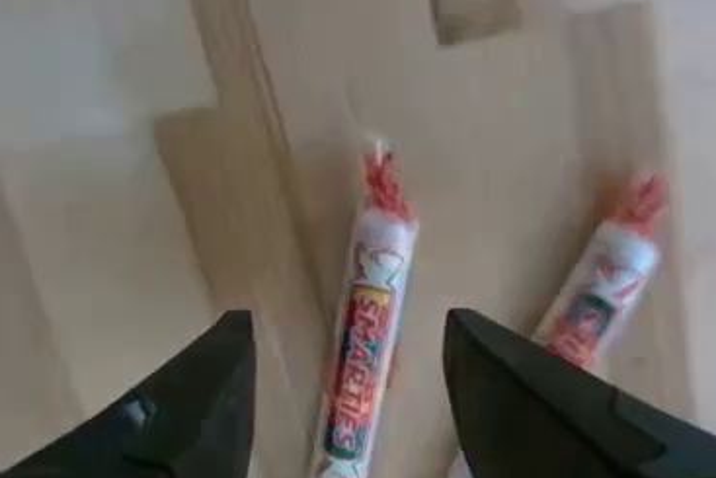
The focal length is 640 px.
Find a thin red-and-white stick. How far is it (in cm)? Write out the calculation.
Location: (354, 354)
Opposite edges: (335, 356), (391, 366)
Size in pixels = √((391 - 335)² + (366 - 356)²) = 57 px
Physical size ≈ 1.1 cm
Distance = focal length · physical size / size in pixels = 640 · 1.1 / 57 = 12.4 cm
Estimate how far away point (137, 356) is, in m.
0.131
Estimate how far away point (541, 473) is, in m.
0.074
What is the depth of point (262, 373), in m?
0.134
